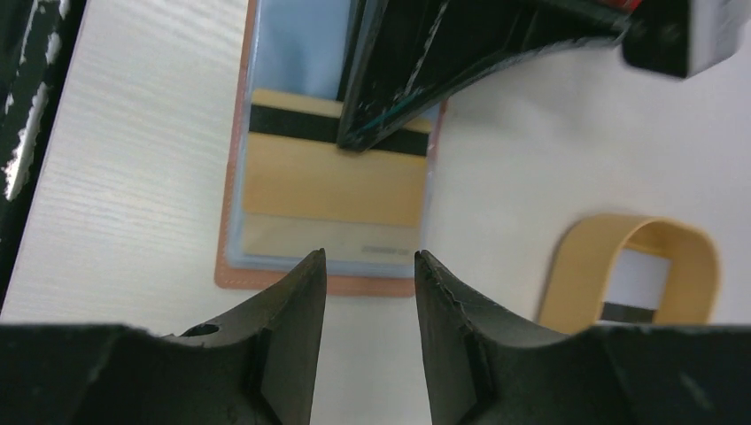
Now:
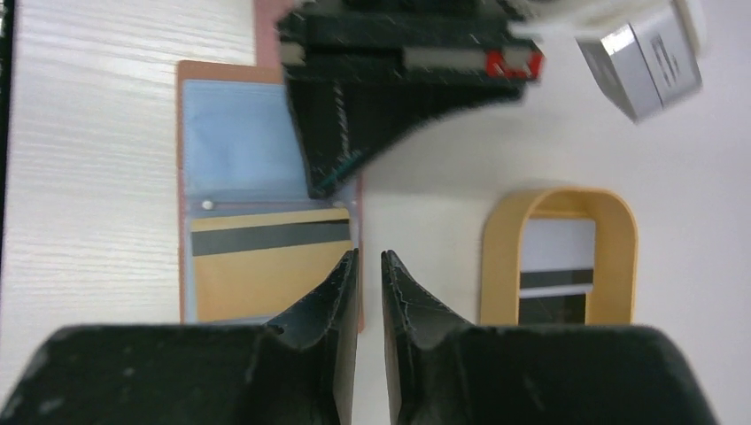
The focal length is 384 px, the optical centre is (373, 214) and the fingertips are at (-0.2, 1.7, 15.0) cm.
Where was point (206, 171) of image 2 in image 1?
[272, 75]
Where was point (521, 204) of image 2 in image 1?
[614, 227]
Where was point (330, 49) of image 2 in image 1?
out of view
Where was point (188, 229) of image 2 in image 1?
[241, 151]
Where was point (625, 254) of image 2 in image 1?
[699, 300]
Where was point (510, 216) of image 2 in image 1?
[598, 237]
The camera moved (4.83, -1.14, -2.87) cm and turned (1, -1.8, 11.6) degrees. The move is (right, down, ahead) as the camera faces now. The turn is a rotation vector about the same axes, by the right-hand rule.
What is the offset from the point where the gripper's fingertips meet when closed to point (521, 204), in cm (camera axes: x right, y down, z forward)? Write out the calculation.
In image 1: (614, 227)
Lens distortion: small
With the camera's turn undone = (614, 227) rotated by (-1, 1.8, -11.6) degrees = (629, 183)
Shift in x = 629 - 521 = 108 px
Pixels from centre = 629 - 373 = 256 px
Depth = (focal length * move right - pixels from centre * move ahead) / shift = (384 * 4.83 - 256 * (-2.87)) / 108 = (1854.72 - (-734.72)) / 108 = 2589.44 / 108 = 24.0 cm
Right of the camera = (x - centre x) * depth / focal length = (521 - 373) * 24.0 / 384 = 9.2 cm
Down from the camera = (y - centre y) * depth / focal length = (204 - 214) * 24.0 / 384 = -0.6 cm
From the fingertips = (right, down, depth) - fingertips = (9.2, -0.6, 24.0) - (-0.2, 1.7, 15.0) = (9.4, -2.3, 9.0) cm
Would the fingertips close on that exact spot? no
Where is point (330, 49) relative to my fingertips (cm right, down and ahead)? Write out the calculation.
In image 1: out of view, so can't triangulate
Depth: about 14.1 cm
Right of the camera = (x - centre x) * depth / focal length = (330 - 373) * 14.1 / 384 = -1.6 cm
Down from the camera = (y - centre y) * depth / focal length = (49 - 214) * 14.1 / 384 = -6.1 cm
From the fingertips = (right, down, depth) - fingertips = (-1.6, -6.1, 14.1) - (-0.2, 1.7, 15.0) = (-1.4, -7.8, -0.9) cm
Would the fingertips close on that exact spot? no
